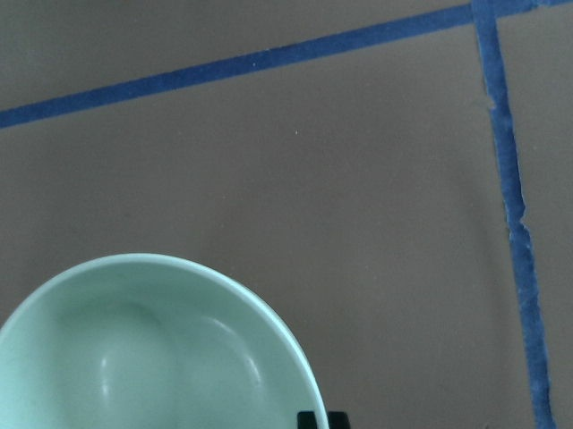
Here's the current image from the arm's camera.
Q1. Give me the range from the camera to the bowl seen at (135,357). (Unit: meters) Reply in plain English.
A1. Measured from the camera, the bowl seen at (135,357) is 0.197 m away.

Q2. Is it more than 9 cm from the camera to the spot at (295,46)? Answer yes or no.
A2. Yes.

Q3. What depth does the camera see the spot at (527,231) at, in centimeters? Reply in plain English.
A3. From the viewpoint of this photo, the spot at (527,231) is 20.0 cm away.

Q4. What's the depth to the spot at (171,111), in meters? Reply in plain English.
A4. The camera is separated from the spot at (171,111) by 0.225 m.

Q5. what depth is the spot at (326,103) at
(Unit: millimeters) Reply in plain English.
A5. The depth of the spot at (326,103) is 211 mm.

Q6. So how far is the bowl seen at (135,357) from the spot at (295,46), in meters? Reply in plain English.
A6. As the crow flies, the bowl seen at (135,357) to the spot at (295,46) is 0.173 m.

